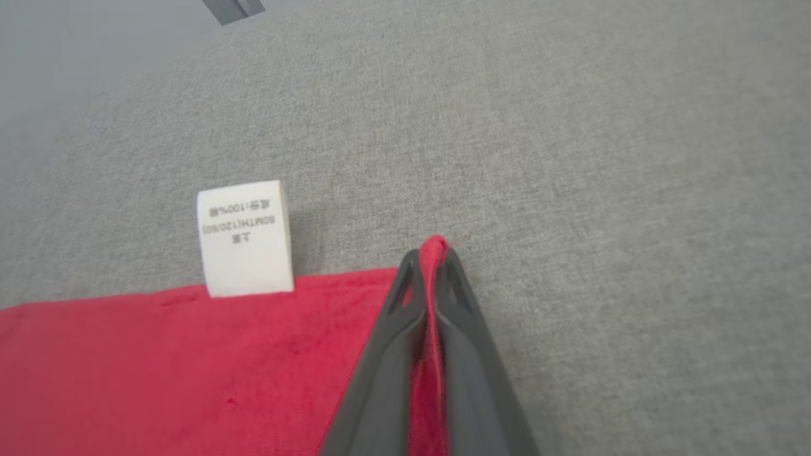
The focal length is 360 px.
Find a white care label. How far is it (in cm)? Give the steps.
Location: (239, 210)
Edge pixels: (240, 185), (249, 293)
Size in pixels = √((249 - 240)² + (293 - 185)²) = 108 px
Actual size ≈ 3.2 cm
Depth = focal length × actual size / size in pixels = 360 × 3.2 / 108 = 10.7 cm
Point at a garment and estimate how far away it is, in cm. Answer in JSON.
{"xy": [175, 373], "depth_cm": 9.7}
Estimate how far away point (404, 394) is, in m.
0.061
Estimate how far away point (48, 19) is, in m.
0.501
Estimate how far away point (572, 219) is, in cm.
10.0
